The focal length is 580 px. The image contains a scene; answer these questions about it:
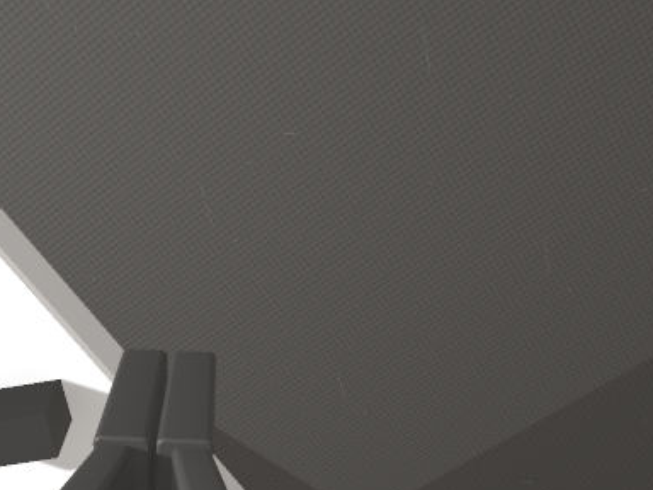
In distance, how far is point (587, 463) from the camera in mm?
1133

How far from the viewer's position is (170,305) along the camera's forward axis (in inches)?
34.96

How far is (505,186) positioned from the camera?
937mm

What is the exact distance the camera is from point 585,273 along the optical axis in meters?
1.010

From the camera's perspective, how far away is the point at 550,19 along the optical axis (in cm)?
87.3

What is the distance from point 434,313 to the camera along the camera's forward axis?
98.2 centimetres

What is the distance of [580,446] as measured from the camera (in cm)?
111.8

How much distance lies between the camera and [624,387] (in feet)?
3.589

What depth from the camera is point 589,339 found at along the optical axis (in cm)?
105.1
